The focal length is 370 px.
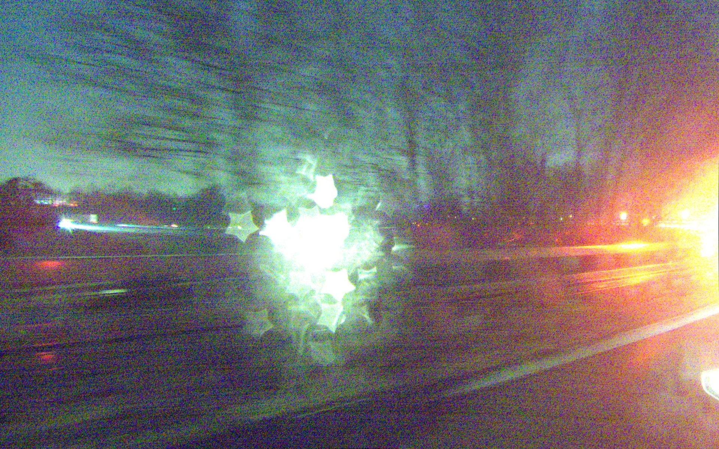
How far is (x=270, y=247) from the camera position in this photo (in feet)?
11.8

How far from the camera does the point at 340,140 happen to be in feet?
24.2

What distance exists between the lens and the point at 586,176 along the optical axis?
1751 centimetres

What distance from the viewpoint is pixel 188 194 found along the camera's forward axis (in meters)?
12.2

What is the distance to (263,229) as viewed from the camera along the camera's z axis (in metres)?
10.7

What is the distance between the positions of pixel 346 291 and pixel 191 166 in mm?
9188

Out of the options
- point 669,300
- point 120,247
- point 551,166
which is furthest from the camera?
point 551,166

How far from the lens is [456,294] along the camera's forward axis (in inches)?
186

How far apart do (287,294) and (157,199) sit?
35.7 ft

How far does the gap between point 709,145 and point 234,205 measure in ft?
84.1

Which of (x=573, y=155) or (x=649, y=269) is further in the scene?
(x=573, y=155)

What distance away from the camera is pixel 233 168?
898 cm

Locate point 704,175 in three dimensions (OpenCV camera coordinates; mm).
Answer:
(21894, -3194, 23606)

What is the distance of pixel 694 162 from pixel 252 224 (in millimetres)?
26257

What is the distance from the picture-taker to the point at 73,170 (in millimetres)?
6618

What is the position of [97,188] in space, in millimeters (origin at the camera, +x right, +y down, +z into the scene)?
(-6040, -852, 8422)

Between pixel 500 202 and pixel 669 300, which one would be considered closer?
pixel 669 300

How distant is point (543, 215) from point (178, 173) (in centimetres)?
2515

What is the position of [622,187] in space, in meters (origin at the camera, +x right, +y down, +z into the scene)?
(18.31, -2.68, 25.88)

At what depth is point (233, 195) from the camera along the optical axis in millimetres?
10272

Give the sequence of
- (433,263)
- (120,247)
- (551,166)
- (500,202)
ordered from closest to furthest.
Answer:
(120,247) → (433,263) → (551,166) → (500,202)

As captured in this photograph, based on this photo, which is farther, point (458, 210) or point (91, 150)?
point (458, 210)

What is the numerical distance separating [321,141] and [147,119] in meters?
3.52
